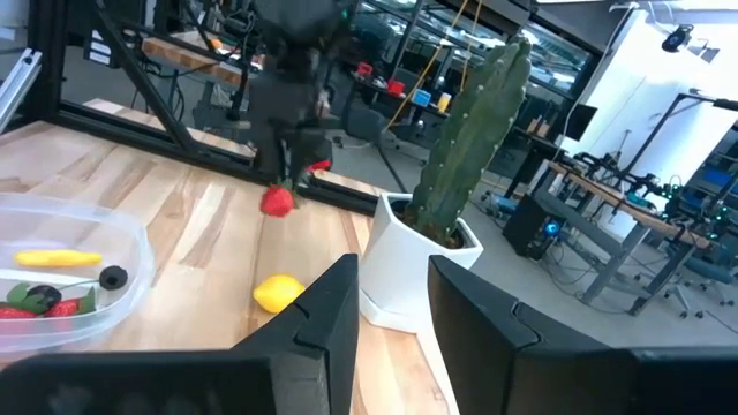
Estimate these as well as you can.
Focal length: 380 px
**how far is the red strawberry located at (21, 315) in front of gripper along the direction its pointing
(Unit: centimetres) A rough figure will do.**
~14 centimetres

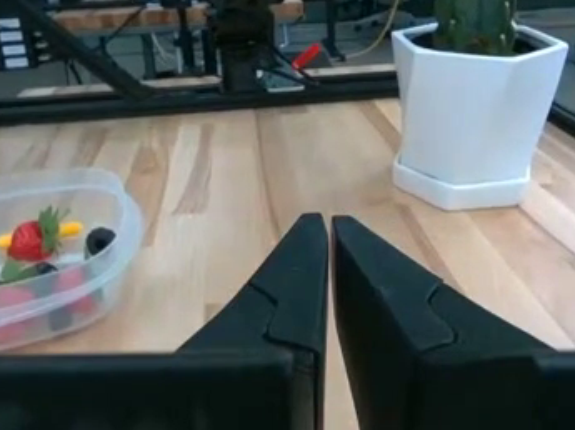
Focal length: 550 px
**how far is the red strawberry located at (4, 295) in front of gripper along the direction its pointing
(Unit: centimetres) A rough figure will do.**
~16 centimetres

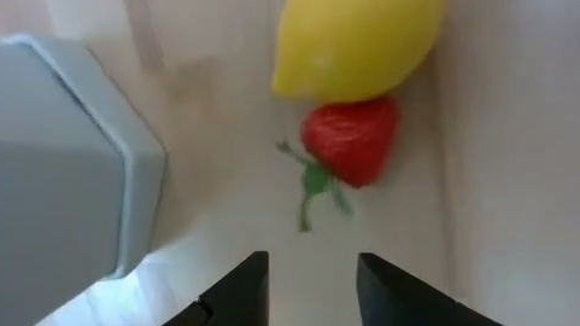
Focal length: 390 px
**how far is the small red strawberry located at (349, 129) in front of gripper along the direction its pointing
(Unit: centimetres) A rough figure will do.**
~5 centimetres

